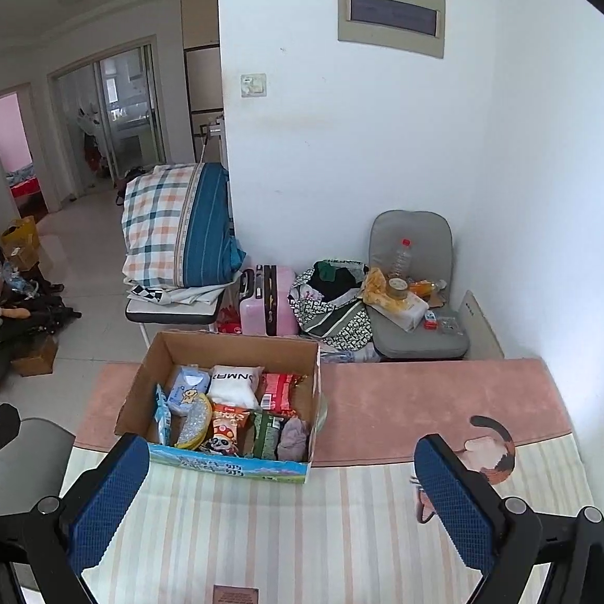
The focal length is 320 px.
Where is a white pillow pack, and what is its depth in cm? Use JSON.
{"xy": [234, 383], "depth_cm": 63.2}
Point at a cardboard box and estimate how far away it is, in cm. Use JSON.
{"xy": [136, 385], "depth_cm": 57.9}
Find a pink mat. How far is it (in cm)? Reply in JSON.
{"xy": [429, 401], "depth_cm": 66.1}
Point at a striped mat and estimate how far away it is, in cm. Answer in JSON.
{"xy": [308, 536], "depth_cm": 48.4}
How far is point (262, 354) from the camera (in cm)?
67.6
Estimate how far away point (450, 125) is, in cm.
88.8
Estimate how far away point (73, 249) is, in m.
2.69
